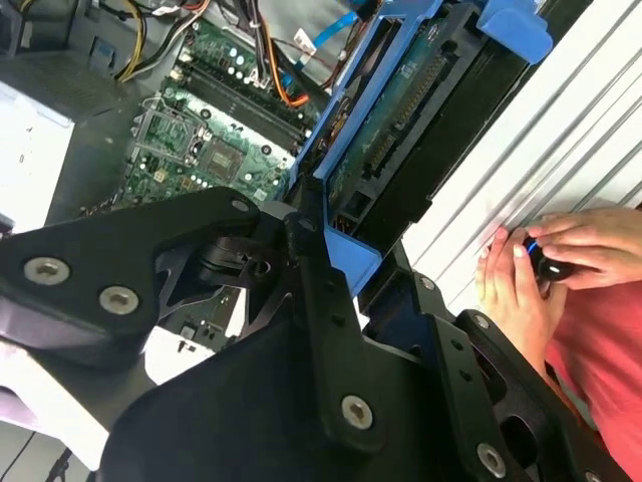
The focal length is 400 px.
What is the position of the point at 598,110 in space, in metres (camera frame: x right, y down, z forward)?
(0.304, -0.139, 0.428)

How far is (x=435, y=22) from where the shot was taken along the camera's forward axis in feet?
0.397

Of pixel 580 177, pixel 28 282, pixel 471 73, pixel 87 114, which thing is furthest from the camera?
pixel 580 177

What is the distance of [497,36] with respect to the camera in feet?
0.338

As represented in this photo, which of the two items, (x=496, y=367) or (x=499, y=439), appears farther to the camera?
(x=496, y=367)

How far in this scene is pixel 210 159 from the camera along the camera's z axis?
1.481 ft

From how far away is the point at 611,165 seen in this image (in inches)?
17.90

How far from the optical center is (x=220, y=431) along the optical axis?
2.30 inches

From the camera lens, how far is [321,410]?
0.198 feet

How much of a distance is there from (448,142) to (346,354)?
0.075 m

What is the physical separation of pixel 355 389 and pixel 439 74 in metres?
0.090

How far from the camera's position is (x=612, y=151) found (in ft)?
1.468

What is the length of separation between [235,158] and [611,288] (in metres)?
0.551

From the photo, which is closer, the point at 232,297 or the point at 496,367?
the point at 496,367

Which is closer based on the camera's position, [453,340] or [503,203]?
[453,340]

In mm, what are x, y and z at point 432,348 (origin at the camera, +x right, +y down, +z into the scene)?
(26, 25, 91)

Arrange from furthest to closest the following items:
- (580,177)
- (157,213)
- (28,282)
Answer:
(580,177)
(157,213)
(28,282)

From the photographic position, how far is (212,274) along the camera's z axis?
0.350 feet

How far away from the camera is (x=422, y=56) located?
0.118 meters

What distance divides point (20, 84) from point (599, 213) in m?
0.563

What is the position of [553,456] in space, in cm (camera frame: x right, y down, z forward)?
(5.0, 4.7, 8.4)

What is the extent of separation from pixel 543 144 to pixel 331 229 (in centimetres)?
42.3

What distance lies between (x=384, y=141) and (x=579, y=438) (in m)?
0.090
